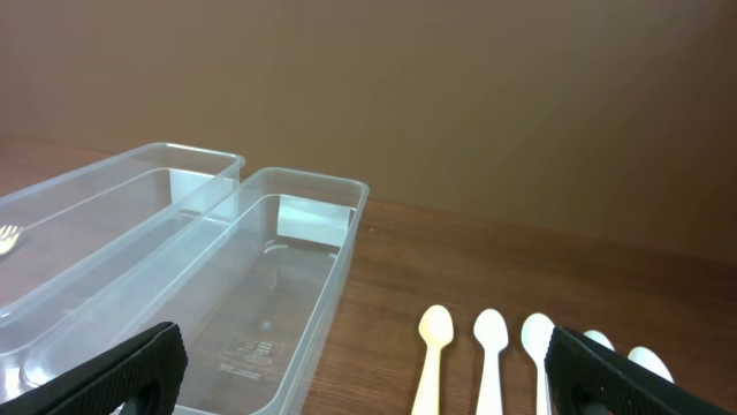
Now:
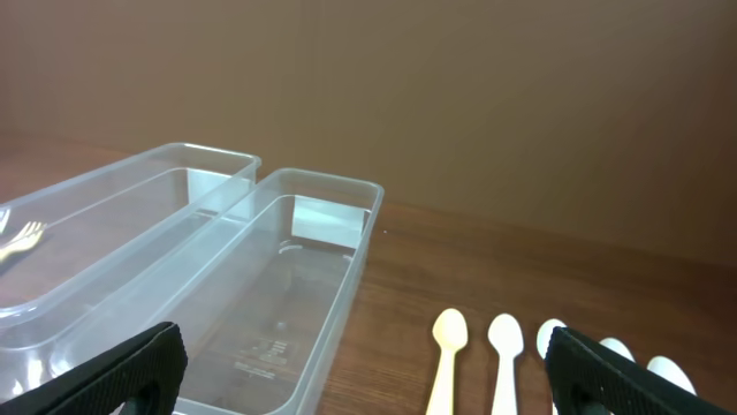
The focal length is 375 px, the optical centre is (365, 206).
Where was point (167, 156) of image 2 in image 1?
[148, 156]
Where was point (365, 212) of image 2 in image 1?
[351, 211]
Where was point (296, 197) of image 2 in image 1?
[281, 196]
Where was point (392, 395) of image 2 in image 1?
[378, 393]
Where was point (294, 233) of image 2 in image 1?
[279, 232]
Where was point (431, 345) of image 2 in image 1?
[417, 342]
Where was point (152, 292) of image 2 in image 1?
[134, 294]
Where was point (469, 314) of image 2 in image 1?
[454, 310]
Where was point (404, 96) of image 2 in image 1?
[389, 94]
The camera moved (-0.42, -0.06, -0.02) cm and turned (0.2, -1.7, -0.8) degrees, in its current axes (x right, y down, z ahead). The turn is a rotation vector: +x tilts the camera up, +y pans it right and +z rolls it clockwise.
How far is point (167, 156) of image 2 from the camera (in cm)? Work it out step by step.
Same point in image 1: (148, 156)
Lens distortion: small
With the camera's turn undone = (148, 156) rotated by (-0.2, 1.7, 0.8) degrees = (163, 155)
Parallax in x = 163 - 167 = -4 px, too small to triangulate
Depth: about 47.2 cm
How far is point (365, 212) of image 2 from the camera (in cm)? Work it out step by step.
Same point in image 1: (351, 211)
Lens distortion: small
With the camera's turn undone = (351, 211) rotated by (-0.2, 1.7, 0.8) degrees = (362, 212)
Parallax in x = 362 - 365 = -3 px, too small to triangulate
Depth: about 44.3 cm
